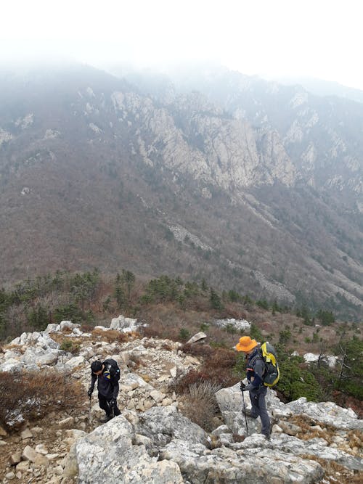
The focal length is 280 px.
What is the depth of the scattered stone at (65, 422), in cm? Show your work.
Edges: (58, 426), (74, 418)
Actual span ≈ 40.2 cm
Apparent span = √((74 - 58)² + (426 - 418)²) = 18 px
Distance = focal length × actual span / apparent span = 280 × 40.2 / 18 = 625.3 cm
